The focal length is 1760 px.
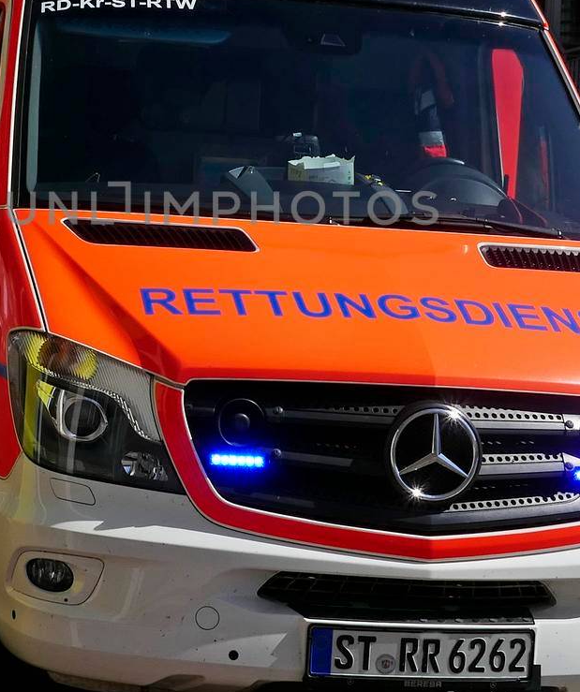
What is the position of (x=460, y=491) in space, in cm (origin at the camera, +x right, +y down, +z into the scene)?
(40, 34, 416)

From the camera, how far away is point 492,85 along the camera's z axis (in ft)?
17.9

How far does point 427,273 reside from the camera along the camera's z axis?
4592mm

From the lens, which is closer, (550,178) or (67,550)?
(67,550)

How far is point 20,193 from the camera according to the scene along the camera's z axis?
16.0 ft

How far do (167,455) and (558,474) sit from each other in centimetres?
95

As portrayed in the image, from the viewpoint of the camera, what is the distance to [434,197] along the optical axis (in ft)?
16.8

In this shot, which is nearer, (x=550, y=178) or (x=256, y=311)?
(x=256, y=311)

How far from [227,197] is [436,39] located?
99 centimetres

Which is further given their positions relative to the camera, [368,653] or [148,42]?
[148,42]

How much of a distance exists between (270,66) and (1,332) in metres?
1.33

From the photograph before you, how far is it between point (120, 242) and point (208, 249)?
0.23 m

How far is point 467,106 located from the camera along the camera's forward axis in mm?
5398

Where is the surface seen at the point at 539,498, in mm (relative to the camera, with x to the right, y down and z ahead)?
(594, 362, 4266)

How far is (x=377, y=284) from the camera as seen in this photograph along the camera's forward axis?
14.7ft

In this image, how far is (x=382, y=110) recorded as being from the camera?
532cm

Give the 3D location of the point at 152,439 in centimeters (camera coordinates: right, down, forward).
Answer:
(-32, 22, 409)

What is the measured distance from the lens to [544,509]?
4.26 meters

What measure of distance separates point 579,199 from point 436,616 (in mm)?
1592

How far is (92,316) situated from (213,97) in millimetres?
1202

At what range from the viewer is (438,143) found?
17.4 feet
